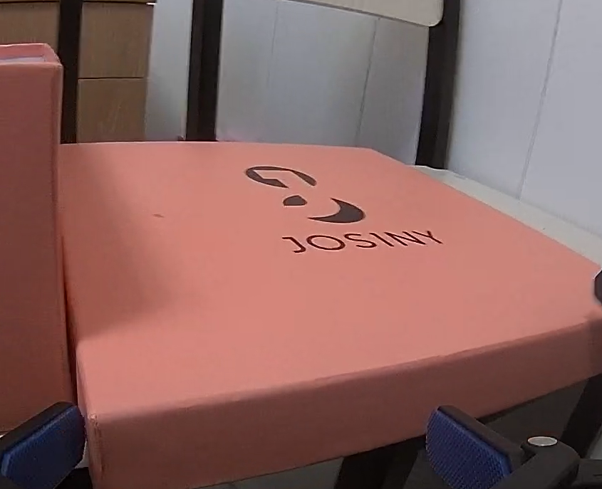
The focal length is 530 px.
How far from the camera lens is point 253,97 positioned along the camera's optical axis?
1.23 meters

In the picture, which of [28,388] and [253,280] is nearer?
[28,388]

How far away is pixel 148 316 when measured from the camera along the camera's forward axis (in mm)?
171

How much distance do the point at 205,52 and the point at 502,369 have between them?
414 millimetres

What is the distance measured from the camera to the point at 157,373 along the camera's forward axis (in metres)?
0.14

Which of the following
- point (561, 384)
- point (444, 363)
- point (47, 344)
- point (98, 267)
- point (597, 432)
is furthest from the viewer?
point (597, 432)

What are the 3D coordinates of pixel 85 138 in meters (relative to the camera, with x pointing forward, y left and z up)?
(0.920, 0.396, 0.202)

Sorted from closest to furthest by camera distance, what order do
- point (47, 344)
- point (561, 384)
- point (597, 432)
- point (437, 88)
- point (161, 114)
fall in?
1. point (47, 344)
2. point (561, 384)
3. point (597, 432)
4. point (437, 88)
5. point (161, 114)

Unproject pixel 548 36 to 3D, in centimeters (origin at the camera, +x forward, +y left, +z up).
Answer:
(53.1, -28.6, 24.0)

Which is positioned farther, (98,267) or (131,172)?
(131,172)

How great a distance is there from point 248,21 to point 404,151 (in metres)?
0.65

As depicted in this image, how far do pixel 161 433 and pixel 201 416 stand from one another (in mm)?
12

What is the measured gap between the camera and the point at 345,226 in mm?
289

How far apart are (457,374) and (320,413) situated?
56 millimetres

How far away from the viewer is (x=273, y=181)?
0.35 metres

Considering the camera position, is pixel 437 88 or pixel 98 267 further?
pixel 437 88

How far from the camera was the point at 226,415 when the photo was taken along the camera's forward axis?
0.458 ft

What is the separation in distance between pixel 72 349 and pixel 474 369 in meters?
0.14

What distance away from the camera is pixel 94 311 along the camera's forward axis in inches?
6.62

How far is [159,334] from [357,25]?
81.3cm

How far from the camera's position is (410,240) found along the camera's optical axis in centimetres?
28.4

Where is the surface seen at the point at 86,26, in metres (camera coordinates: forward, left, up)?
(0.832, 0.369, 0.392)

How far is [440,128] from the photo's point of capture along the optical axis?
2.193 feet
